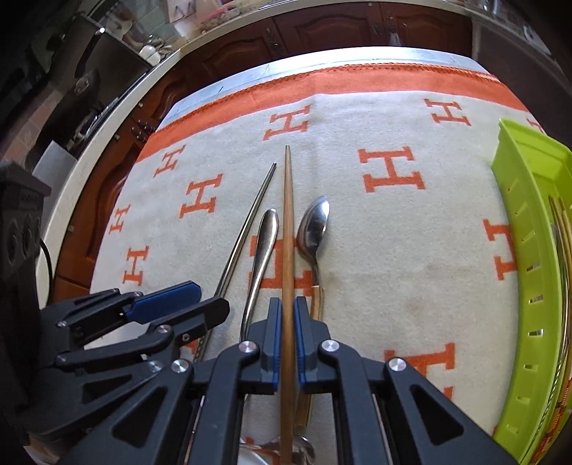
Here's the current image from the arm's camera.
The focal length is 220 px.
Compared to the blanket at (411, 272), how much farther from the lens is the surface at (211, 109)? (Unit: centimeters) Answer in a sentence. The range offset of the surface at (211, 109) beyond the blanket at (411, 272) is 16.1 centimetres.
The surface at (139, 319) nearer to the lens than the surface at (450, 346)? no
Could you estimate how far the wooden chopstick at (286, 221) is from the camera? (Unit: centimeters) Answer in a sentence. Along the camera's viewing axis, the wooden chopstick at (286, 221) is 15.0 centimetres out.
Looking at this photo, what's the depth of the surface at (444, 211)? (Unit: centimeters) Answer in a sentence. From where the picture was taken, the surface at (444, 211) is about 12.1 centimetres away.
